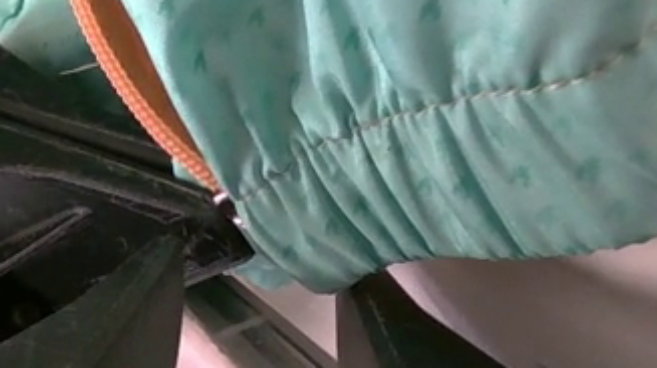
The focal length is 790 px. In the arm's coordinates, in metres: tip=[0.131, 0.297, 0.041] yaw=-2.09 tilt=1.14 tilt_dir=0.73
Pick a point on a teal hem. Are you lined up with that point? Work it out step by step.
Teal hem: at (491, 143)
Where the gripper would land if lowered vertically: (263, 256)
Error right in the picture ≈ 0.049 m
Error up in the picture ≈ 0.052 m
Picture right, in the arm's axes = (cos(yaw), sin(yaw)) = (cos(-2.09), sin(-2.09)) = (-0.496, -0.868)
Picture up, in the arm's axes = (-sin(yaw), cos(yaw)) = (0.868, -0.496)
Move = error right · picture right + error up · picture up = 0.049 · (-0.496, -0.868) + 0.052 · (0.868, -0.496) = (0.021, -0.068) m
Target = tip + move = (0.131, 0.297) + (0.021, -0.068) = (0.152, 0.229) m
Length of the move = √(0.021² + (-0.068)²) = 0.071 m
Lined up (within 0.02 m)? 0.071 ≥ 0.02, so no
